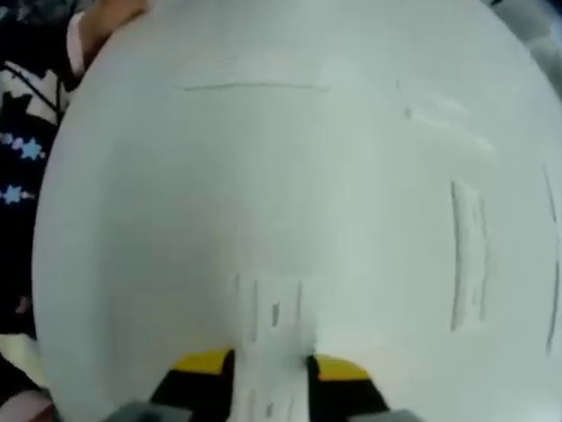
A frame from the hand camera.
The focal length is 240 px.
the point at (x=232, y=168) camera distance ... 13.6 centimetres.
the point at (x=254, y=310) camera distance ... 12.0 centimetres.
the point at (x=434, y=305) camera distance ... 12.3 centimetres.
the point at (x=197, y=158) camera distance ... 13.7 centimetres.
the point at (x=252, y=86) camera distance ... 15.0 centimetres.
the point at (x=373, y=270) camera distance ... 12.6 centimetres.
